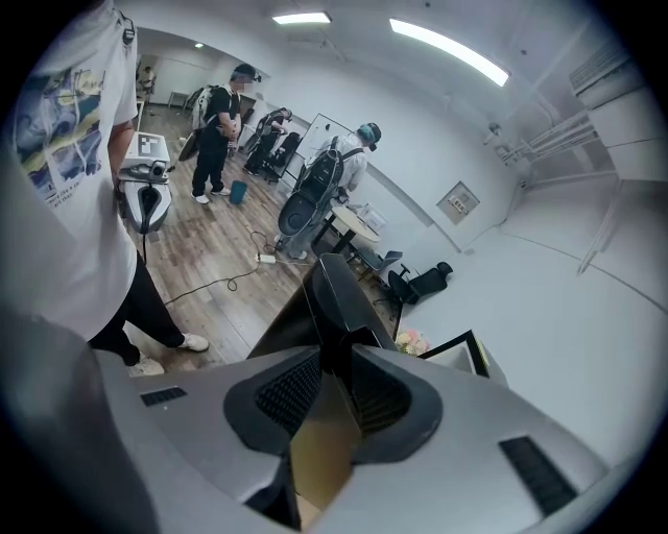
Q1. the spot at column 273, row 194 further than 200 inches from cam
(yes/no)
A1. No.

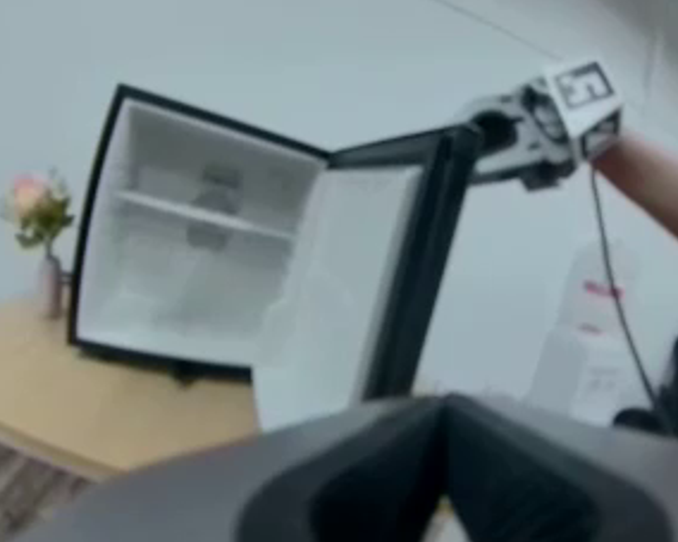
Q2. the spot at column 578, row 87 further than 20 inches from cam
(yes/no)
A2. No.

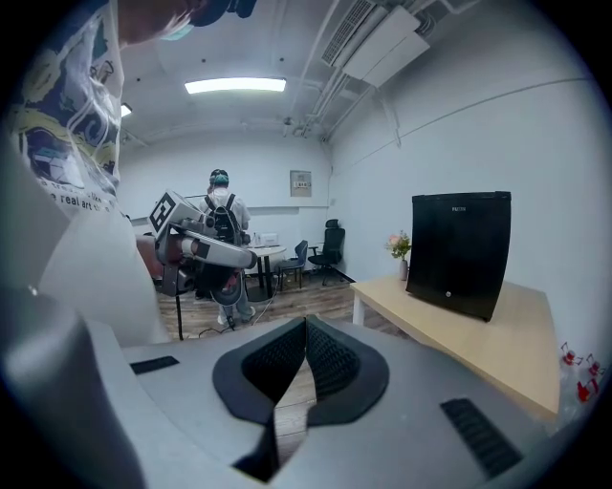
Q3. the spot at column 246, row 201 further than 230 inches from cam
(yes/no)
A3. No.

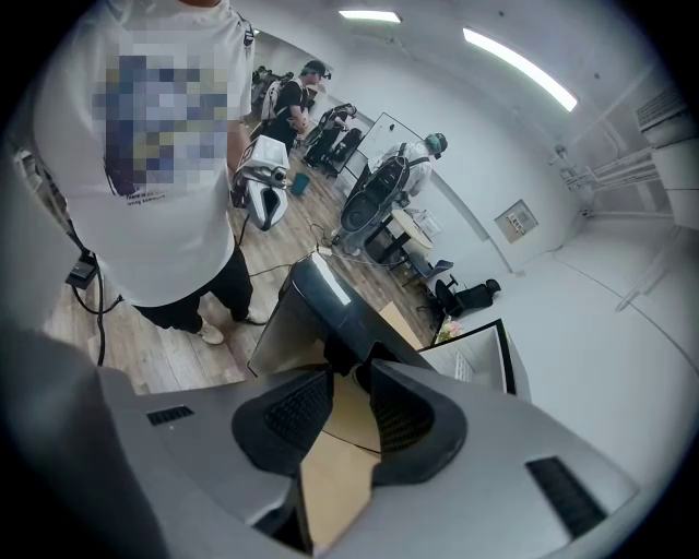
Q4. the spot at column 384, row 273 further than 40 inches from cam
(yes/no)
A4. Yes.

